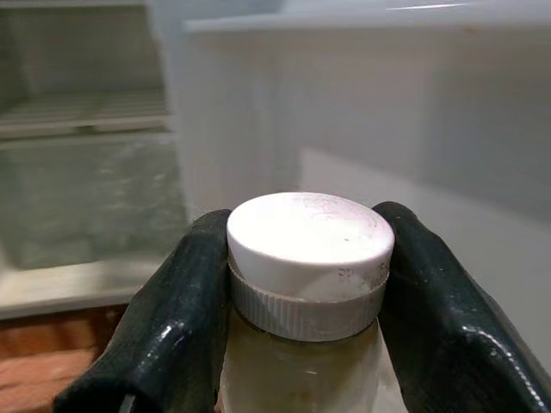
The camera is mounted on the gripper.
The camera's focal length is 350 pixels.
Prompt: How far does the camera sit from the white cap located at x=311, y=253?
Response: It's roughly 6.5 cm from the lens.

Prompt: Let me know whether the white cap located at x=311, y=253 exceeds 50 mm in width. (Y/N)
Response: N

